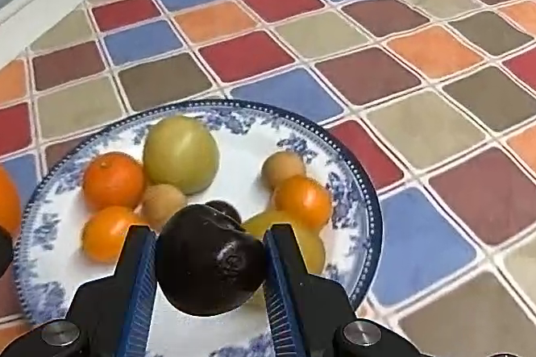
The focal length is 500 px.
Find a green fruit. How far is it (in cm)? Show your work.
Pixel: (181, 153)
Edge pixels: (144, 142), (218, 165)
Span in pixels = √((218 − 144)² + (165 − 142)²) = 77 px
Real span ≈ 4.7 cm
Distance = focal length × real span / span in pixels = 500 × 4.7 / 77 = 30.5 cm
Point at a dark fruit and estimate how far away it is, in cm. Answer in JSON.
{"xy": [208, 262], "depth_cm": 10.9}
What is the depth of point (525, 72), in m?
0.367
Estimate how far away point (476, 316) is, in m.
0.218
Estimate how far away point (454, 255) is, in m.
0.251
